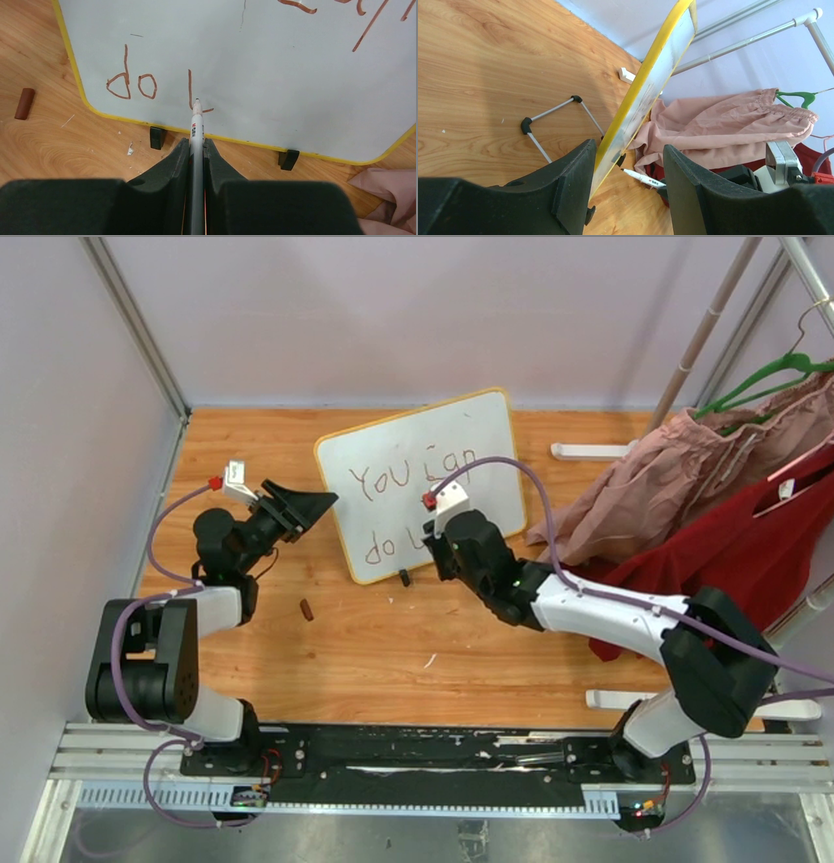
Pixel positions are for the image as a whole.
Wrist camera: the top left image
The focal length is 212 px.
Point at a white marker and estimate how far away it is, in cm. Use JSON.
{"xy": [197, 127], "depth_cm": 15.4}
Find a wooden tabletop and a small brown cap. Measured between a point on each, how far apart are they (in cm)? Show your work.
Wooden tabletop: at (74, 142), depth ≈ 26.8 cm
Small brown cap: at (23, 104), depth ≈ 27.0 cm
Offset in the image plane ≈ 8.3 cm
Depth offset = 27.0 - 26.8 = 0.2 cm
Total distance = √(offset in the image plane² + depth offset²) = √(8.3² + 0.2²) = 8.3 cm
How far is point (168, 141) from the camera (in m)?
0.271
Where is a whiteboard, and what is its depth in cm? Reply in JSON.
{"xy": [274, 73], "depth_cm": 18.7}
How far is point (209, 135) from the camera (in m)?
0.248
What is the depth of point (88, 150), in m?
0.266
